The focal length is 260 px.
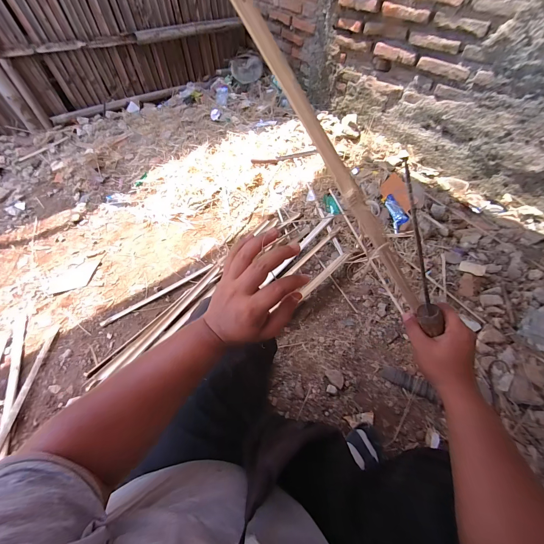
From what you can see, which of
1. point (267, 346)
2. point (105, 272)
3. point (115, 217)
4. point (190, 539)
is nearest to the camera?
point (190, 539)

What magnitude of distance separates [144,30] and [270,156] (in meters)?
1.15

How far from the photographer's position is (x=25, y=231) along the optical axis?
3.833ft

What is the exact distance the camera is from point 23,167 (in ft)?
4.53

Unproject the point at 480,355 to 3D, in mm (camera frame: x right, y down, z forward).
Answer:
(675, 269, 846)

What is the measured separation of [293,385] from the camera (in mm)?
807

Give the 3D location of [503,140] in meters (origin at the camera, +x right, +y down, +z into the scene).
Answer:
(0.990, -0.564, 1.119)

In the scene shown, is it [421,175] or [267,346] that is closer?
[267,346]

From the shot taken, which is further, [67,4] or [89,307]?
[67,4]

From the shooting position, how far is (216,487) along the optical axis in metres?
0.31

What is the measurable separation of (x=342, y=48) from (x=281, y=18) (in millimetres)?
511

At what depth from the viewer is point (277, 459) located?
1.012 feet

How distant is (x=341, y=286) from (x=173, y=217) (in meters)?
0.80

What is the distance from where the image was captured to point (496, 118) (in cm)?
110.3

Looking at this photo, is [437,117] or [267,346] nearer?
[267,346]

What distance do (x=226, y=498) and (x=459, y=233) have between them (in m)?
1.25

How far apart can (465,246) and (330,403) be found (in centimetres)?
85.7

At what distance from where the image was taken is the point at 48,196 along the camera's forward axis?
1.30 meters

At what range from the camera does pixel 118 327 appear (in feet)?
2.98

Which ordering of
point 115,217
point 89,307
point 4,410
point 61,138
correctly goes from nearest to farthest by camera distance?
point 4,410, point 89,307, point 115,217, point 61,138

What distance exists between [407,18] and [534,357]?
1.43 metres

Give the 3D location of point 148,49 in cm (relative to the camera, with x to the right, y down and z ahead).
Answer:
(-75.5, -136.3, 160.5)

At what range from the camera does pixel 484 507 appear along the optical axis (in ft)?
0.94
